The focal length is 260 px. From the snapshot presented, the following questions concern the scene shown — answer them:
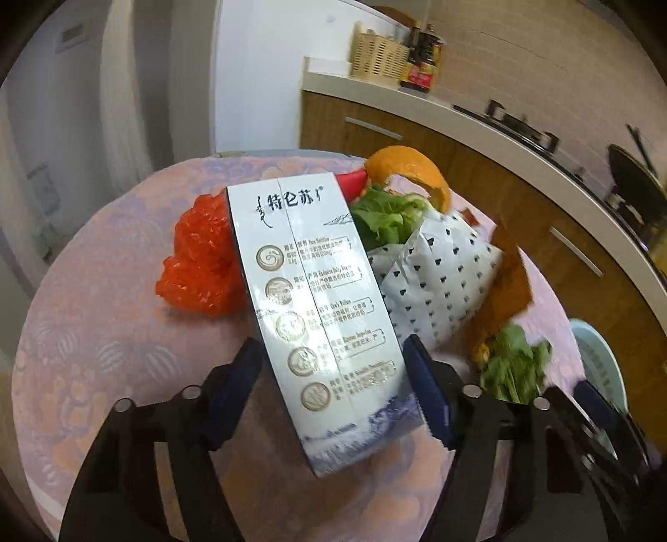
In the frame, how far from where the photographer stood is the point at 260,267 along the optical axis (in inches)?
3.95

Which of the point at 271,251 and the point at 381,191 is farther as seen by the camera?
the point at 381,191

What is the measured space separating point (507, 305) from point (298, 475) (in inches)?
5.52

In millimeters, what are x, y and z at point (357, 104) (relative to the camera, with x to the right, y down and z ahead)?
(51, -371, 461)

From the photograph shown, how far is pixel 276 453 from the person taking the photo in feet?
0.358

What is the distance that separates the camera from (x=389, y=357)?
10.4 centimetres

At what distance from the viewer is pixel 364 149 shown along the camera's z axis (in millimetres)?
523

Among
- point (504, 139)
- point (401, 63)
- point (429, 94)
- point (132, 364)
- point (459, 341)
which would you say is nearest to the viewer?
point (132, 364)

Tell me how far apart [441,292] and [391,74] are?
76.4 centimetres

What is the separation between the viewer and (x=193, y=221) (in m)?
0.130

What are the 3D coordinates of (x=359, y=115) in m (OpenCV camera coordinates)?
(0.057, -0.349, 0.474)

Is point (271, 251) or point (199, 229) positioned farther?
point (199, 229)

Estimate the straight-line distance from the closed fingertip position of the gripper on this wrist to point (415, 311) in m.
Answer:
0.047

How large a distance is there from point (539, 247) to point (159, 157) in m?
1.040

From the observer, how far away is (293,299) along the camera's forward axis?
10.0cm

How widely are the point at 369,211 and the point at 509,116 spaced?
2.174 ft

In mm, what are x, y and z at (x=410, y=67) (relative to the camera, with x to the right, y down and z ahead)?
(245, -665, 585)

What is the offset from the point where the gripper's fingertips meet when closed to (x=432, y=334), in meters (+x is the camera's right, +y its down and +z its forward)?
(0.058, -0.001, 0.009)

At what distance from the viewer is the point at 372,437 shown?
0.093 m

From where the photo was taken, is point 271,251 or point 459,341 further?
point 459,341

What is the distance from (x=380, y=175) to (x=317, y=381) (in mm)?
147

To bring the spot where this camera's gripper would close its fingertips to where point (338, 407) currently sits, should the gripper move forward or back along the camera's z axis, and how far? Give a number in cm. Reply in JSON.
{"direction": "back", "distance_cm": 3.8}

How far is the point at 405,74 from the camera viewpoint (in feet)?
1.970

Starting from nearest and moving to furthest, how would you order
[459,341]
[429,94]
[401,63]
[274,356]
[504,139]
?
[274,356]
[459,341]
[504,139]
[401,63]
[429,94]

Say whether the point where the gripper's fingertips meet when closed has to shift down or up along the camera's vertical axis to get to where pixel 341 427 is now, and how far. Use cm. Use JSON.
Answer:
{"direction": "down", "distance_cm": 2.6}

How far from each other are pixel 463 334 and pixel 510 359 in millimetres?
43

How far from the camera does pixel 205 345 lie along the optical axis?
14.3 centimetres
